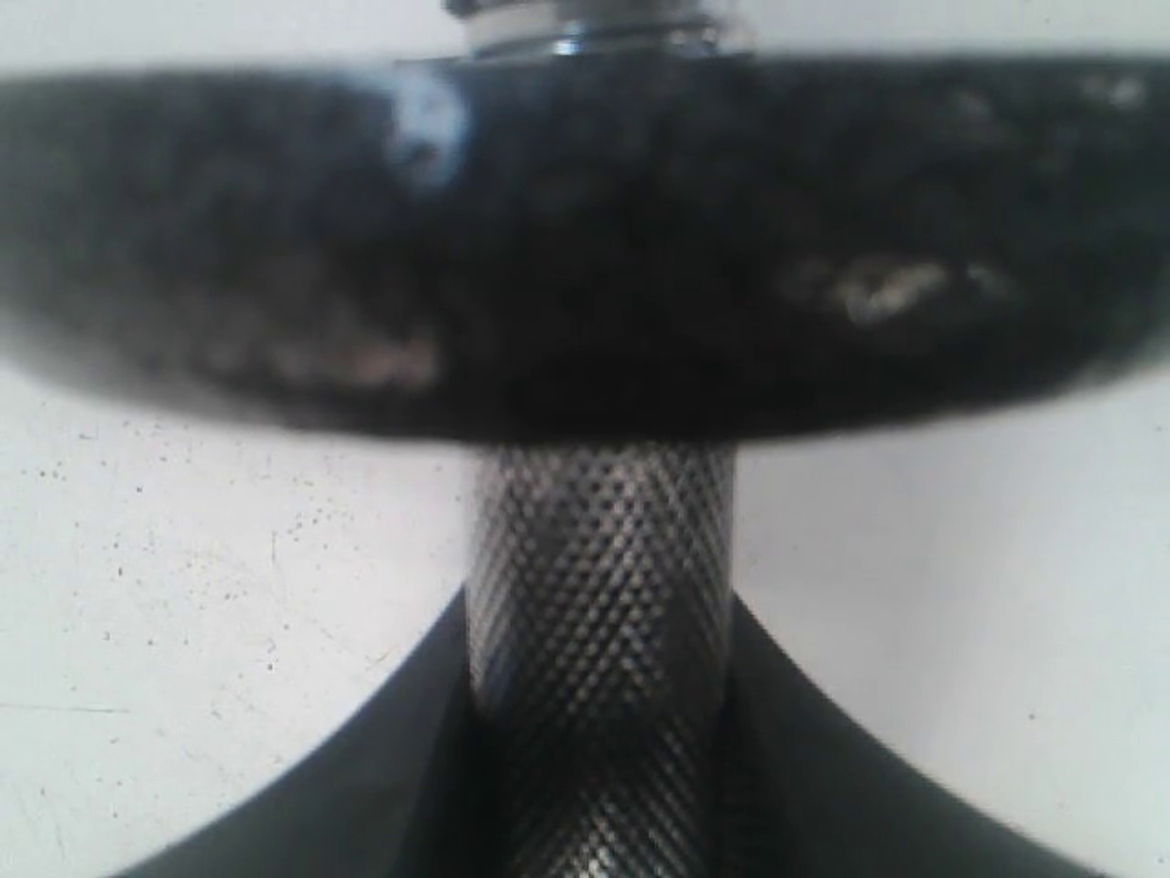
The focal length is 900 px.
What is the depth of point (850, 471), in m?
0.150
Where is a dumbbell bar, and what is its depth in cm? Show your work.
Pixel: (602, 604)
Endpoints: (468, 661), (726, 661)
Size in pixels = 726 - 468 = 258 px
Actual size: about 2.5 cm
Depth = focal length * actual size / size in pixels = 900 * 2.5 / 258 = 8.7 cm
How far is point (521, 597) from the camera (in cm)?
8.4
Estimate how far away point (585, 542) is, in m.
0.083
